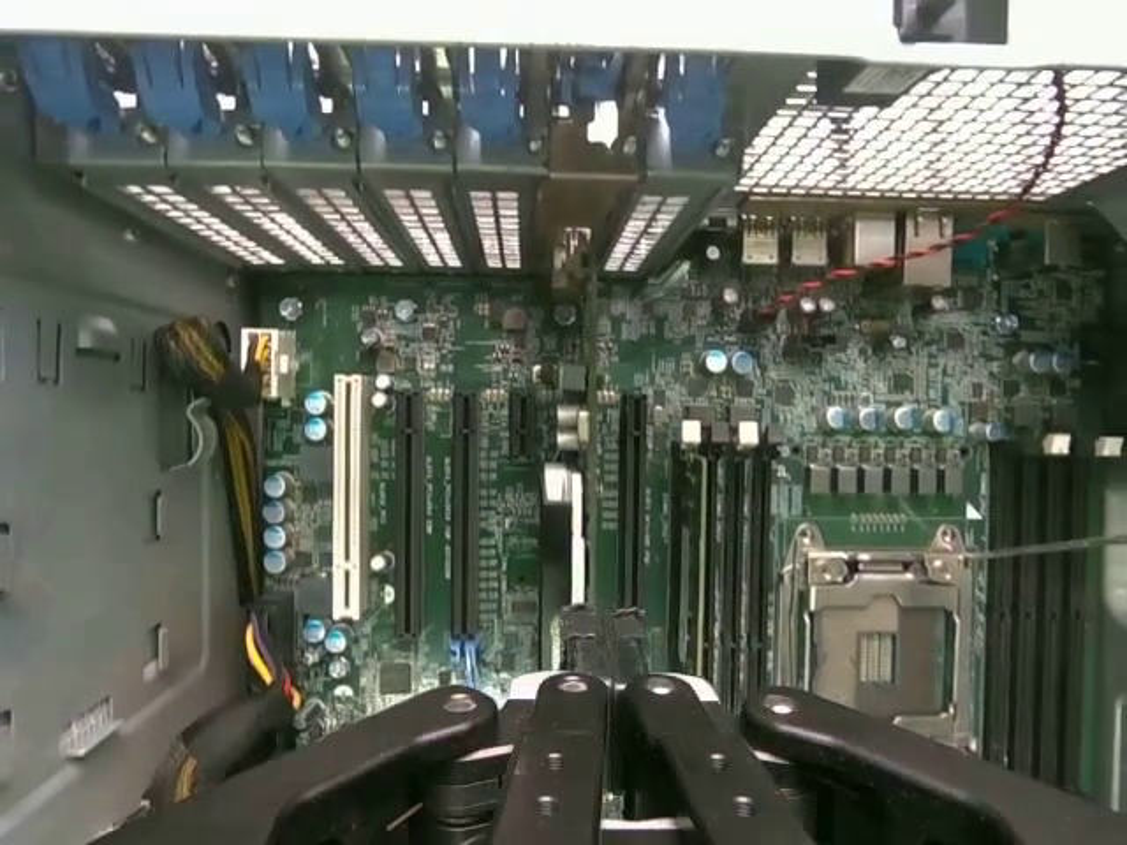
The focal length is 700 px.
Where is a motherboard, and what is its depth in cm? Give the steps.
Position in the image: (742, 453)
Endpoints: (266, 473), (990, 483)
Apparent size = √((990 − 266)² + (483 − 473)²) = 724 px
Physical size ≈ 27.1 cm
Depth = focal length × physical size / apparent size = 700 × 27.1 / 724 = 26.2 cm
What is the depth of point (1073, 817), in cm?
7.5
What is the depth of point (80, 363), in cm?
16.0
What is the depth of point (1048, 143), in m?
0.177
